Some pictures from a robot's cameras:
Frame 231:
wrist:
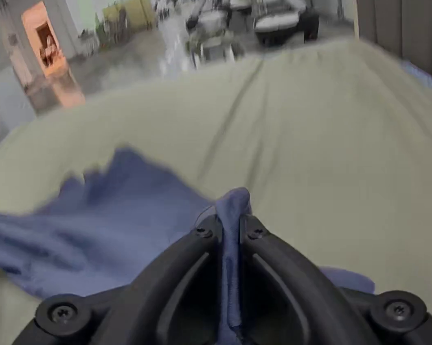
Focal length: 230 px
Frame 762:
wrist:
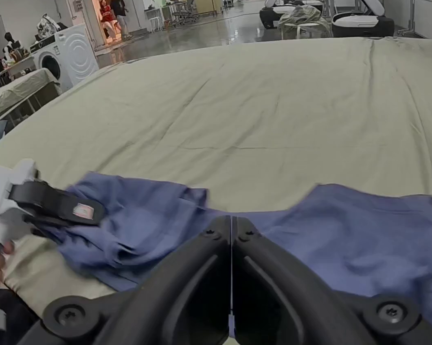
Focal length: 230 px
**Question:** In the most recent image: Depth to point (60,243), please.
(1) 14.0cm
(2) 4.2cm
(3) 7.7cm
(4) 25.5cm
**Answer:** 4

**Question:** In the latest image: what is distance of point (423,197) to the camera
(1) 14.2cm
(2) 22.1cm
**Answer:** 2

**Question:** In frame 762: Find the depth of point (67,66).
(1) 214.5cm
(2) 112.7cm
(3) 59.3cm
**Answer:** 1

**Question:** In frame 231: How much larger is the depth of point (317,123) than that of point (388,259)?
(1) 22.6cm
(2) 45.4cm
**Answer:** 1

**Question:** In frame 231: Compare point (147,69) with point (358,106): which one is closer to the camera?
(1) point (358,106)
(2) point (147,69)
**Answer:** 1

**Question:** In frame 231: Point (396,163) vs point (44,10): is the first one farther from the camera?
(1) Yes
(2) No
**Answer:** 2

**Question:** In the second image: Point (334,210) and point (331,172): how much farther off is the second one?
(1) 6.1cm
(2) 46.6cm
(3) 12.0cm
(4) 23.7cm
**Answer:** 1

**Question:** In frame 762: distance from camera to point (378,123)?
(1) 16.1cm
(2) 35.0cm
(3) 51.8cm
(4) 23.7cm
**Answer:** 2

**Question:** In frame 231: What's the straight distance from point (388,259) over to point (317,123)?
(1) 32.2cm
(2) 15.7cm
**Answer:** 1

